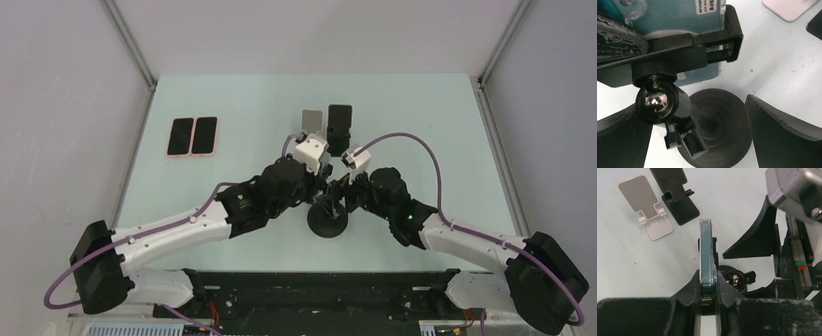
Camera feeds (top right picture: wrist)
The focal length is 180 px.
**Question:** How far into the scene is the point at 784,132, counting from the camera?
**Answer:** The depth is 83 millimeters.

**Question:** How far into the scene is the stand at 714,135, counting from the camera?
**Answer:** The depth is 253 millimeters.

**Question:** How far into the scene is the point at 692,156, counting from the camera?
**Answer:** The depth is 119 millimeters.

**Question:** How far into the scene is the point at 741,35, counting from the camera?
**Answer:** The depth is 102 millimeters.

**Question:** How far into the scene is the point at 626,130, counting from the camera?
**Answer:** The depth is 93 millimeters.

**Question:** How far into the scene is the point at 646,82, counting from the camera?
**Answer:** The depth is 107 millimeters.

